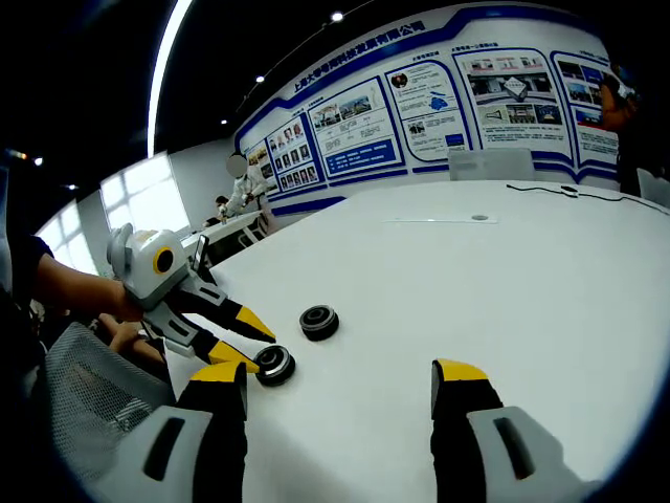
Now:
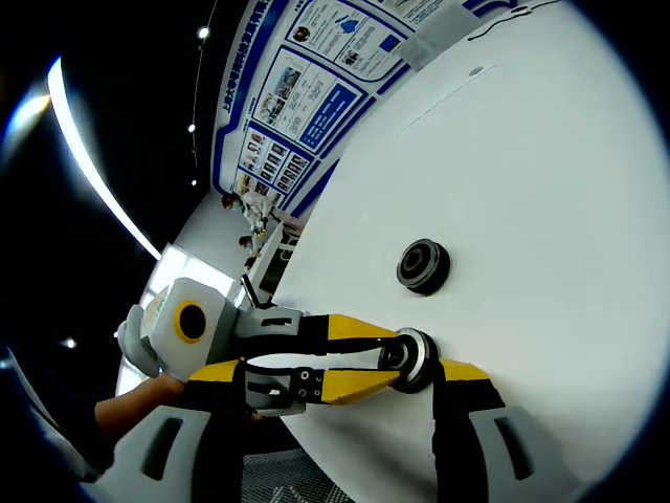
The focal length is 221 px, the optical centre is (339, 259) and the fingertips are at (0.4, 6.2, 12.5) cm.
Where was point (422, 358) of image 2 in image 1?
[280, 367]
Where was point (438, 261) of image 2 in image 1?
[328, 324]
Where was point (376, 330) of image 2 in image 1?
[265, 329]
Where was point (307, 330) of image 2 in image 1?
[224, 307]
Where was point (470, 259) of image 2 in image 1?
[350, 336]
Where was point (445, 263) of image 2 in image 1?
[332, 328]
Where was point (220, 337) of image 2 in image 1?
[170, 281]
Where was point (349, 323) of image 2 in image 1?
[252, 316]
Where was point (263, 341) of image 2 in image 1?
[194, 299]
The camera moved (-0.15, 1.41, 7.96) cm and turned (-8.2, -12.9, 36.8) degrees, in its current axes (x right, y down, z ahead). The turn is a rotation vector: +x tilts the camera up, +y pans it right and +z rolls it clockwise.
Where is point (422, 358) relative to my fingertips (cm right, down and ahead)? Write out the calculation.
In image 1: (280, 367)
Lens distortion: too large to triangulate
Estimated depth ≈ 11.5 cm
Right of the camera ≈ 4.9 cm
Down from the camera ≈ 5.9 cm
From the fingertips = (right, down, depth) − fingertips = (4.9, 5.9, 11.5) − (0.4, 6.2, 12.5) = (4.5, -0.3, -1.0) cm
Would the fingertips close on that exact spot? maybe
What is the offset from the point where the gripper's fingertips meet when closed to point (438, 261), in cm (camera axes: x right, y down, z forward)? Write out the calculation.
In image 1: (328, 324)
Lens distortion: too large to triangulate
Estimated depth ≈ 14.8 cm
Right of the camera ≈ 7.1 cm
Down from the camera ≈ 0.1 cm
From the fingertips = (right, down, depth) − fingertips = (7.1, 0.1, 14.8) − (0.4, 6.2, 12.5) = (6.7, -6.1, 2.3) cm
Would the fingertips close on that exact spot? no
